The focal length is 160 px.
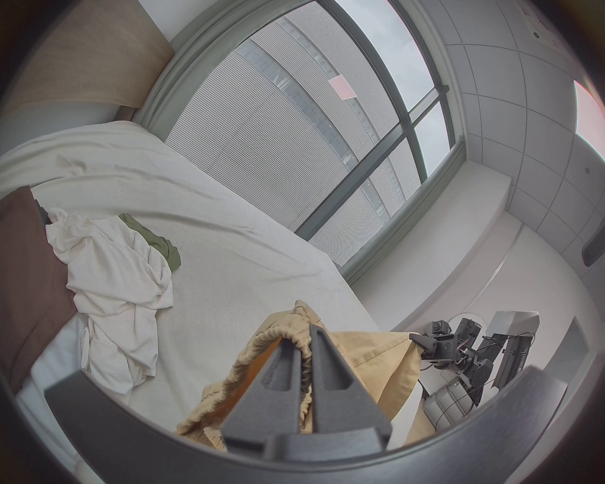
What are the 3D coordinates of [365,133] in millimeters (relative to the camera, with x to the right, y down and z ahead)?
(571, -994, 1277)

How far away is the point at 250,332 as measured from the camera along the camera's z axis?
33.1 cm

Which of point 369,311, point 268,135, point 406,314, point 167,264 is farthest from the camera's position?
point 369,311

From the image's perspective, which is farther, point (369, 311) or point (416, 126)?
point (369, 311)

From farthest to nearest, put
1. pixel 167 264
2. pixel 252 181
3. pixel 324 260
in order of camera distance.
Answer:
pixel 324 260 > pixel 252 181 > pixel 167 264

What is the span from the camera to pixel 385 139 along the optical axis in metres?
1.335

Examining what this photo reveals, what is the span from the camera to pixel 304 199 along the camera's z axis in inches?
56.91

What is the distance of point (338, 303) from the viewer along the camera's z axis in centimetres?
85.0

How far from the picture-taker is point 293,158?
1199 millimetres

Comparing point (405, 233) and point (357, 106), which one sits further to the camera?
point (405, 233)

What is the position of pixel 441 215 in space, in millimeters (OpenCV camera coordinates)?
(1779, -337, 1687)

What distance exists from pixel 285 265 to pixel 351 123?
1.301 m

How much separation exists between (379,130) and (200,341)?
1.888m

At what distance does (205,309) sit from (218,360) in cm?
10.7

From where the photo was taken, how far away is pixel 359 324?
2.712ft

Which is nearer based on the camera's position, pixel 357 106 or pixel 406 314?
pixel 357 106

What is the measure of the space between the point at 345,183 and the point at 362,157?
1.072 feet

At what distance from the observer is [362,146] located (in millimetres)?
1350

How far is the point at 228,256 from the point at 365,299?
1.915 meters

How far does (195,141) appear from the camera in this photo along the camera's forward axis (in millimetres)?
846

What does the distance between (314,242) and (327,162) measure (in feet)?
2.524

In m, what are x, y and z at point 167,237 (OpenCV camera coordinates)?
(-0.337, -0.011, 0.333)

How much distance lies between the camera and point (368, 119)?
1202 mm
